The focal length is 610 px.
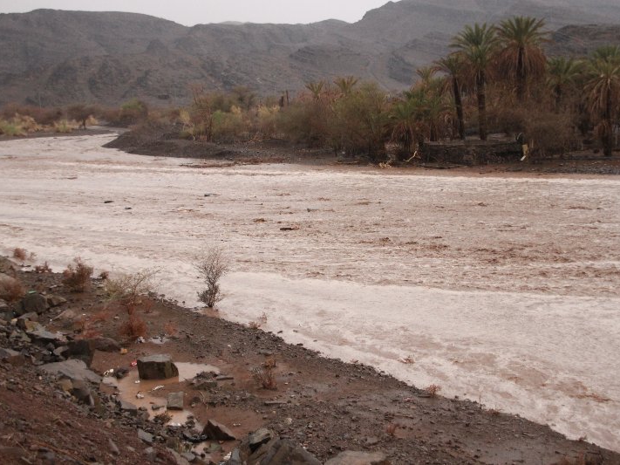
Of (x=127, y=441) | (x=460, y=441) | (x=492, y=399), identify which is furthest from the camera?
(x=492, y=399)

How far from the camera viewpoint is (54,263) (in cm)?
1476

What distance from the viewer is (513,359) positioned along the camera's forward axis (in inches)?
368

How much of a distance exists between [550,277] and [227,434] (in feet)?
29.1

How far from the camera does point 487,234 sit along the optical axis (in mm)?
16887

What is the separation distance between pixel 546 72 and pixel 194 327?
32.5m

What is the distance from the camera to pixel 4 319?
9.57 metres

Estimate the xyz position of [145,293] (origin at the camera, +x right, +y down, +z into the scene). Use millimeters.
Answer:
(-3307, 1225, 12296)

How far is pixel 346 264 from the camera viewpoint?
574 inches

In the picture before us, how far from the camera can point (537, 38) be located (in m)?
34.7

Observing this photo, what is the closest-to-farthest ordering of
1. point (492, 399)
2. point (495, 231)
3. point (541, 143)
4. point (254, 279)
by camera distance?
point (492, 399), point (254, 279), point (495, 231), point (541, 143)

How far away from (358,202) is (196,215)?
19.4ft

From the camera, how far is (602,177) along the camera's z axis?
2596cm

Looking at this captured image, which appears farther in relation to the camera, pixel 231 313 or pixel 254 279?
pixel 254 279

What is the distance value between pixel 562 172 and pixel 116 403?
26191 mm

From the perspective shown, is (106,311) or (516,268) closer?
(106,311)

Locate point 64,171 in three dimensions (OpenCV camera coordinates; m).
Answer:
(-13.17, -3.27, 32.87)

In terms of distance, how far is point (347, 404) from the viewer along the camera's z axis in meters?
7.78

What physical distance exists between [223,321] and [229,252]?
5043 mm

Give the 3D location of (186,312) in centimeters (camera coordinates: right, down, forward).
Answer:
(-229, 148, 1133)

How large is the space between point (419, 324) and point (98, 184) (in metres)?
21.2

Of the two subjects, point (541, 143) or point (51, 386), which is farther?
point (541, 143)

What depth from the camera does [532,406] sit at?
7.91 m
